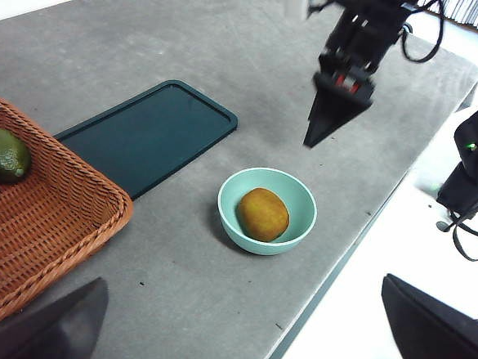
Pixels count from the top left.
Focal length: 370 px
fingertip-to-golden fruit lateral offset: 0.019 metres right.
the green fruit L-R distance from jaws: 0.281 metres left.
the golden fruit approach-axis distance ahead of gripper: 0.306 metres.
